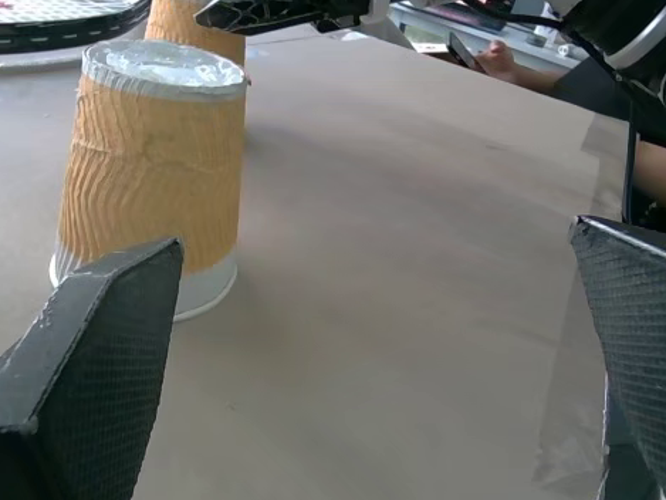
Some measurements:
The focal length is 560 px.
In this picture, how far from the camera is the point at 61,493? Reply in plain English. Its depth is about 2.4 inches.
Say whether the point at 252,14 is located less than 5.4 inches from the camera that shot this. No.
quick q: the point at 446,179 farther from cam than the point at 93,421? Yes.
